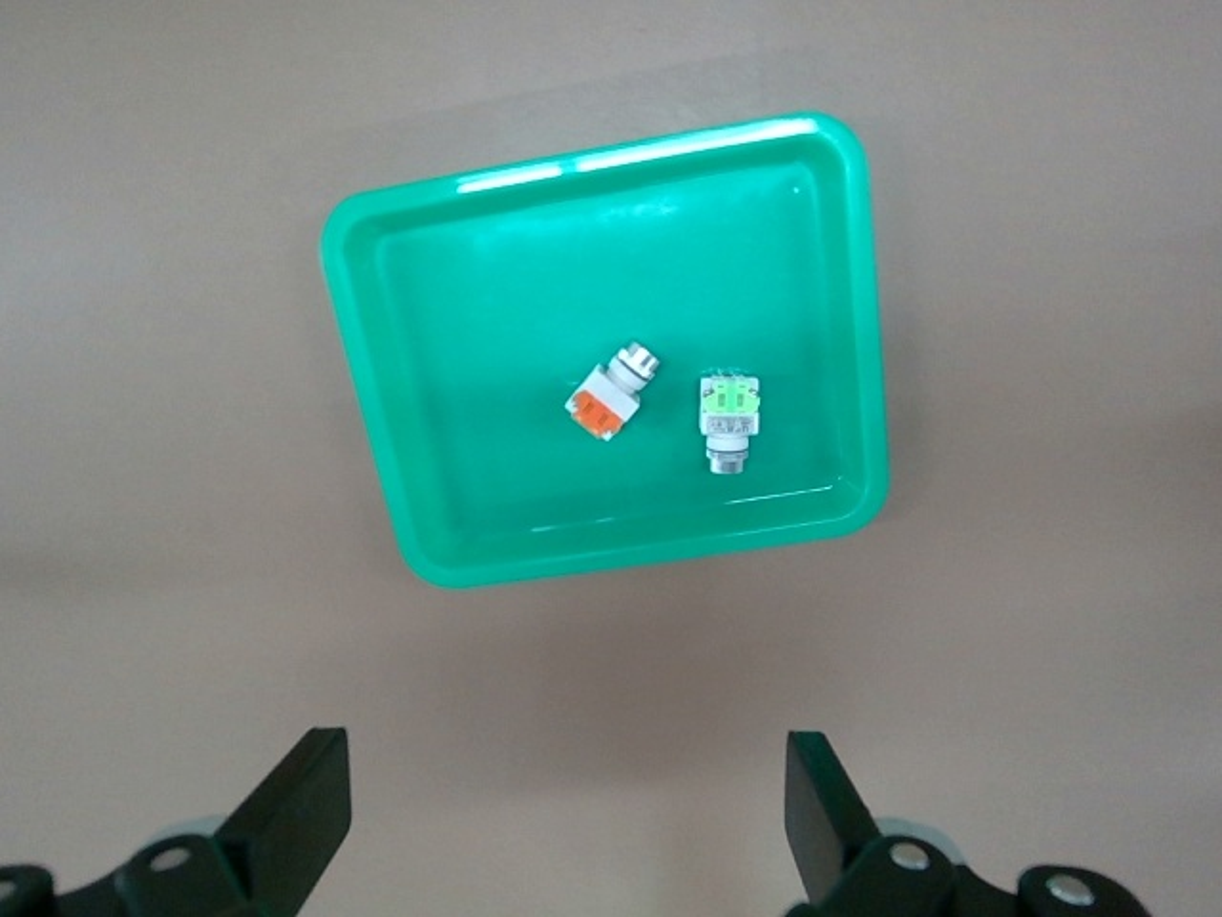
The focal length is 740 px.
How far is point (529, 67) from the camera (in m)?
0.444
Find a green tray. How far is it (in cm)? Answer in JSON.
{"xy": [715, 247], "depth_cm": 47.0}
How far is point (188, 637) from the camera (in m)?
0.566
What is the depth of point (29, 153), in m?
0.468
